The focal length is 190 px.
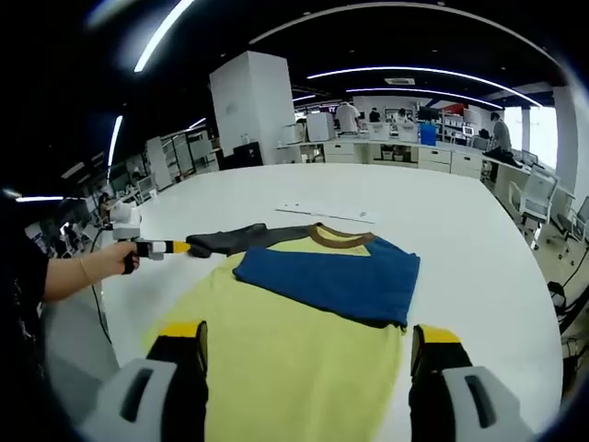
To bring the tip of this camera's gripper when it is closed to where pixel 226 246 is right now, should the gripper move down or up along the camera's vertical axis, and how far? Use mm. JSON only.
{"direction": "up", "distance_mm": 33}

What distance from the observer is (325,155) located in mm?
2290

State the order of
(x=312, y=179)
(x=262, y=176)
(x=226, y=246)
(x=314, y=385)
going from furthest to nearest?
(x=262, y=176) > (x=312, y=179) > (x=226, y=246) > (x=314, y=385)

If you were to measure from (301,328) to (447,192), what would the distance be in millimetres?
645

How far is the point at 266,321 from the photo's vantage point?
24.6 centimetres

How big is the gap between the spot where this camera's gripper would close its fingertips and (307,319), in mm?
128

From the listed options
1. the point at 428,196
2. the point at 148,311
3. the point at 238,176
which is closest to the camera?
the point at 148,311

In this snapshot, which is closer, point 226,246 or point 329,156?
point 226,246

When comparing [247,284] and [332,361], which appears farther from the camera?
[247,284]

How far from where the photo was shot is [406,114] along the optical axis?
4.24m

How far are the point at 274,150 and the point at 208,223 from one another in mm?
2599

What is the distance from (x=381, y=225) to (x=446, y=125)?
6105mm

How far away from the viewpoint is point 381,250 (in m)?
0.33

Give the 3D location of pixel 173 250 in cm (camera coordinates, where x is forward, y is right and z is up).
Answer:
(34.3, -28.0, -3.1)

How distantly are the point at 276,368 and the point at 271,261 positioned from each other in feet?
0.65

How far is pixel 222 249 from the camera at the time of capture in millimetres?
415

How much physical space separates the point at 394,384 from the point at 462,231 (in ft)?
1.24

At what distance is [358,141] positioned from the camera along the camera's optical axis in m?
2.05

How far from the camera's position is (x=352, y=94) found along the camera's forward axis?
515.7 cm

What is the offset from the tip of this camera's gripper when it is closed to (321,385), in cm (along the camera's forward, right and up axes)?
(3.5, 0.6, -10.3)

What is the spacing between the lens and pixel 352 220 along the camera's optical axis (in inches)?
17.92

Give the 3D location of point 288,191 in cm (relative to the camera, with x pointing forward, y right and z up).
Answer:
(69.8, -6.2, 16.3)

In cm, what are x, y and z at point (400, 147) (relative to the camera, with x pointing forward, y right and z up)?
(389.7, 227.5, 211.8)

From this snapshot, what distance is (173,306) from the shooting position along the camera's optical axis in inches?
11.01

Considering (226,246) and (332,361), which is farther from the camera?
(226,246)

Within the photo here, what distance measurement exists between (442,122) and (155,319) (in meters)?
6.62

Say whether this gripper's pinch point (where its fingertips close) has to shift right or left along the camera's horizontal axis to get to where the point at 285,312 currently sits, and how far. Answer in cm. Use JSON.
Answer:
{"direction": "left", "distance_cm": 3.9}
